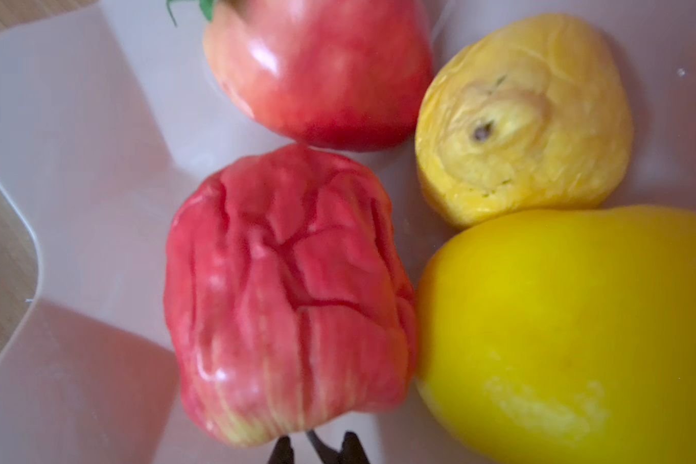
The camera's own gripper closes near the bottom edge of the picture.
Is the lemon at column 524, row 121 positioned to the left or right of the gripper in this frame?
Answer:
Right.
How much do the fingers need to go left or right to get in line with the wrinkled red apple at column 289, row 292?
Answer:
Left 6 mm.
Verify: TCP axis passes within 50 mm of the pale pink fruit bowl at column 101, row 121. True or false?
Answer:
False.
Along the approach vector, what's the offset from the TCP to the pale pink fruit bowl?
Answer:
About 62 mm.
How much does the wrist need to advance for the fingertips to be even with the lemon at column 524, row 121?
Answer:
About 16 mm.
camera to the wrinkled red apple at column 289, row 292 distance pls
Answer:
About 70 mm.
